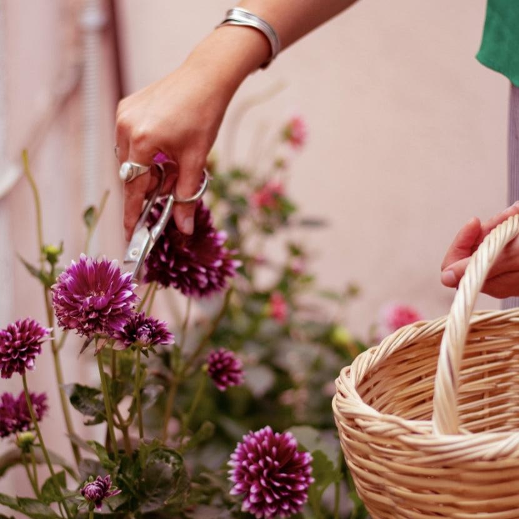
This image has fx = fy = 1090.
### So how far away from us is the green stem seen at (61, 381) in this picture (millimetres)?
945 mm

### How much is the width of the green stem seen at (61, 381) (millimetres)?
7 mm

